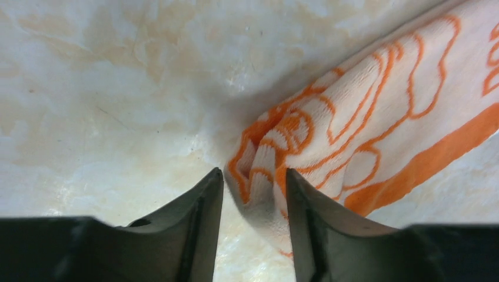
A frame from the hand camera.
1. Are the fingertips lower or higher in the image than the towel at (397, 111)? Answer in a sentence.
The fingertips are lower in the image.
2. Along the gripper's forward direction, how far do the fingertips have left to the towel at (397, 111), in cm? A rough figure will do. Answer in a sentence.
In the pointing direction, the distance still to close between the jaws and the towel at (397, 111) is 7 cm.
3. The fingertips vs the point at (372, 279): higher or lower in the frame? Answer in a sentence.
The fingertips are higher in the frame.
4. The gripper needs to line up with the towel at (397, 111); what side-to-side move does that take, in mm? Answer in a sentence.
I need to move sideways to line up with the towel at (397, 111), and the move is 114 mm right.
